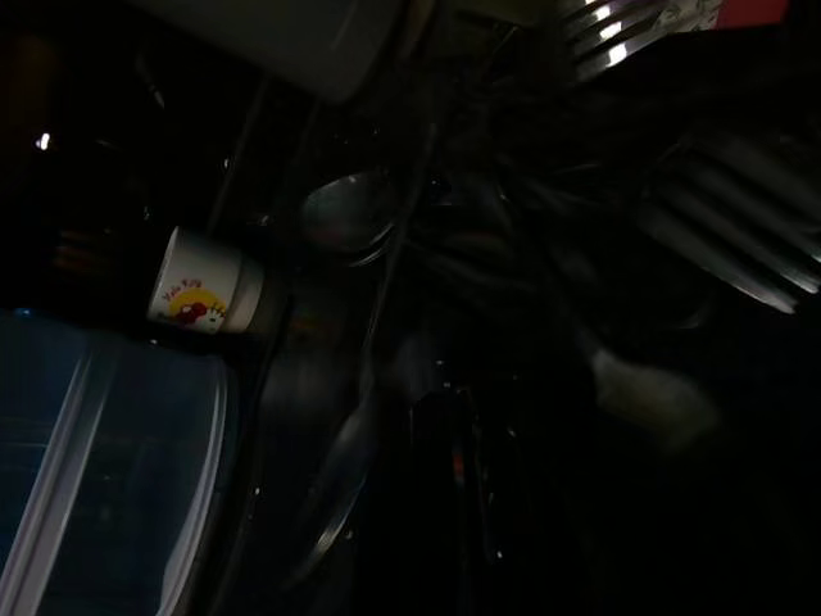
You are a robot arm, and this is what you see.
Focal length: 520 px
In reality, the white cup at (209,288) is 8.0 cm wide.
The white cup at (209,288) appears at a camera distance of 43.2 cm.
